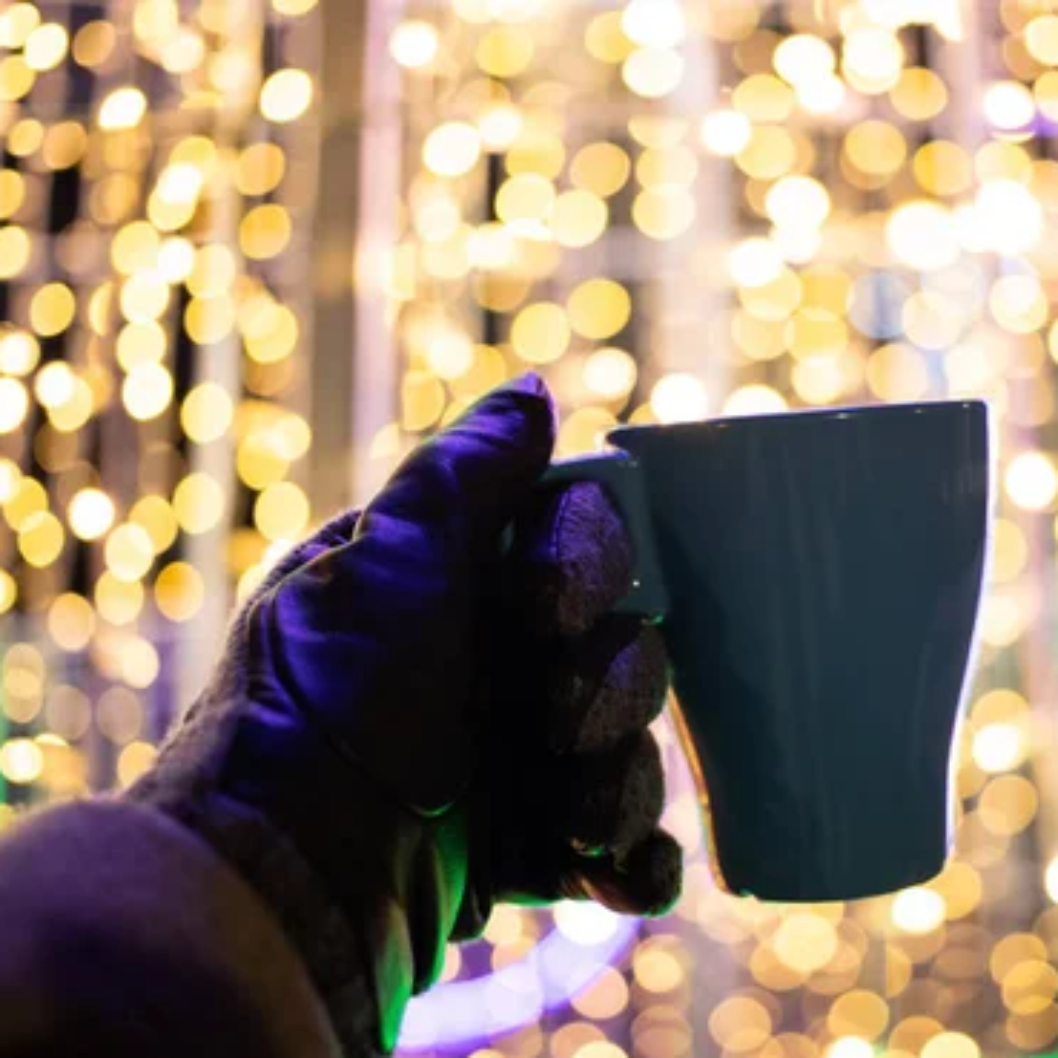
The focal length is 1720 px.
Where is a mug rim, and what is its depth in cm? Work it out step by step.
Location: (801, 417)
Edge pixels: (606, 434), (984, 402)
Apparent size = √((984 - 606)² + (434 - 402)²) = 379 px
Real size ≈ 8.3 cm
Depth = focal length · real size / apparent size = 1720 · 8.3 / 379 = 37.7 cm
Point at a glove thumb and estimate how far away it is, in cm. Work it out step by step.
Location: (414, 594)
Edge pixels: (339, 749), (511, 382)
Apparent size = √((511 - 339)² + (749 - 382)²) = 405 px
Real size ≈ 9.2 cm
Depth = focal length · real size / apparent size = 1720 · 9.2 / 405 = 39.1 cm
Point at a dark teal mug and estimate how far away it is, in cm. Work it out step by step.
Location: (812, 626)
Edge pixels: (789, 414), (847, 896)
Apparent size = √((847 - 789)² + (896 - 414)²) = 485 px
Real size ≈ 11.0 cm
Depth = focal length · real size / apparent size = 1720 · 11.0 / 485 = 39.0 cm
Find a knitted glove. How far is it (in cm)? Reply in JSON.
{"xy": [434, 721], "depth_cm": 39.1}
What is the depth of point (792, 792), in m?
0.395
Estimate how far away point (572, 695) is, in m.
0.388
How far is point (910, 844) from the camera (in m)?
0.399
